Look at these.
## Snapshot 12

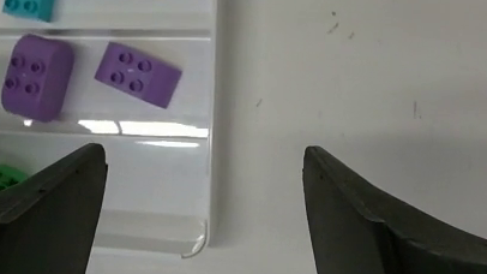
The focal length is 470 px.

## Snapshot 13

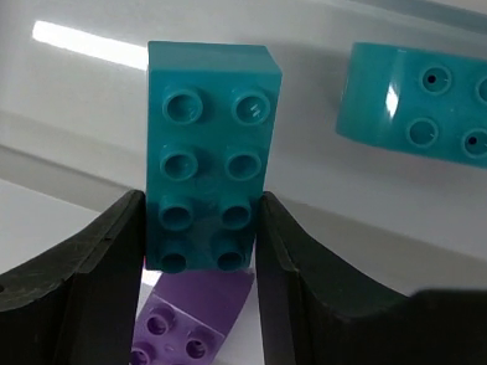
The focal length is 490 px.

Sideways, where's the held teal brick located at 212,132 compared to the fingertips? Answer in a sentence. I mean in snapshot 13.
The sideways correction needed to align the end effector with the held teal brick located at 212,132 is 0.4 cm to the right.

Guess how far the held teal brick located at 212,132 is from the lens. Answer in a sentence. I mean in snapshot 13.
The distance from the camera to the held teal brick located at 212,132 comes out to 12.7 cm.

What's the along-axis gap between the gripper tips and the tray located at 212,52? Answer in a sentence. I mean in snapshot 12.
Ignoring sideways offset, the tray located at 212,52 is ahead of the fingertips along the gripper's axis by 17.4 cm.

